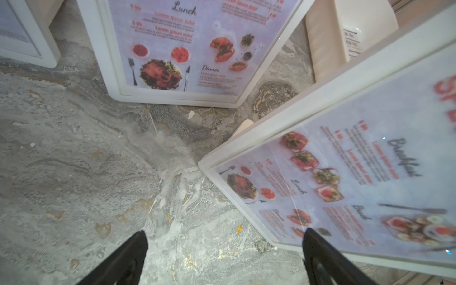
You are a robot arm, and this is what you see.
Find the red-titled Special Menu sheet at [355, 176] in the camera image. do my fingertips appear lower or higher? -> lower
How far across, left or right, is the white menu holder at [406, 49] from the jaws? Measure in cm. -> 7.7cm right
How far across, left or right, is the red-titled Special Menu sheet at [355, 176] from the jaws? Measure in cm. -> 9.1cm right
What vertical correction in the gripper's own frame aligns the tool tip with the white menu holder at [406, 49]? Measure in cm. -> 9.2cm up
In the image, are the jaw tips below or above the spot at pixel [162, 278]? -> above
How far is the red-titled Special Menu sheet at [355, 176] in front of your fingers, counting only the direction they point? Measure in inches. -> ~1.1in
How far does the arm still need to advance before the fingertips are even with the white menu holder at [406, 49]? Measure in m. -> ~0.015m
